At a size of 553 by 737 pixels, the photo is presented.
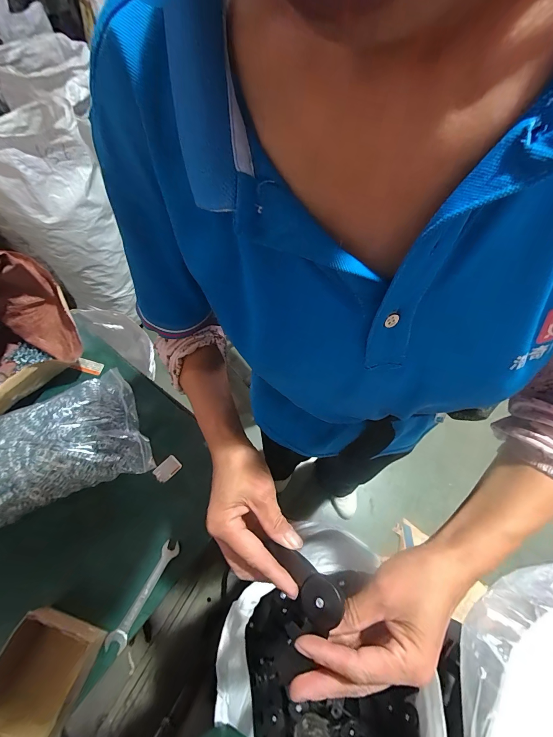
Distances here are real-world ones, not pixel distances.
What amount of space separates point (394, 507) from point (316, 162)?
1.361 meters

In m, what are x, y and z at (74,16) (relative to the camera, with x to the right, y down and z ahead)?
(-0.845, -1.472, 1.261)

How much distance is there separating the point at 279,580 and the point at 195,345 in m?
0.232

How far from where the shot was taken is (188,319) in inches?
11.78

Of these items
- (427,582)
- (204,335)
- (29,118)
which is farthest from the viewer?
(29,118)

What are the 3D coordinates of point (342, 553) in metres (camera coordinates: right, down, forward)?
(0.143, 0.400, 0.652)

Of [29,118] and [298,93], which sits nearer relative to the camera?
[298,93]

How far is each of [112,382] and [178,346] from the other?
23.6cm

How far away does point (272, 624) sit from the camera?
50.7 centimetres

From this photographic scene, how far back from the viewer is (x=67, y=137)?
2.874 ft

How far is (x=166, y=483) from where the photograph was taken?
0.490 m

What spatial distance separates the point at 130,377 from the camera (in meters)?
0.559

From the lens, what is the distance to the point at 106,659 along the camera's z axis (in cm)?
38.1

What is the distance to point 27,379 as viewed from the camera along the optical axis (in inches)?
17.80

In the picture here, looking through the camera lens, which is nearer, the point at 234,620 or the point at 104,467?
the point at 234,620

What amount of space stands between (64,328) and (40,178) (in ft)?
2.555

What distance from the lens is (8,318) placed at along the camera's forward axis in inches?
19.65

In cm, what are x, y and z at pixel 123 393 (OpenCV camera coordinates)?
(-25.1, 4.1, 49.6)

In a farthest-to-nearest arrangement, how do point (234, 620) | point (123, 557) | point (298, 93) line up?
point (123, 557) → point (234, 620) → point (298, 93)

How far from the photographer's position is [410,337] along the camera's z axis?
0.643 feet

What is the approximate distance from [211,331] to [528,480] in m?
0.336

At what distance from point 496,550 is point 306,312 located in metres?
0.258

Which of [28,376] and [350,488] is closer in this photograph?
[28,376]
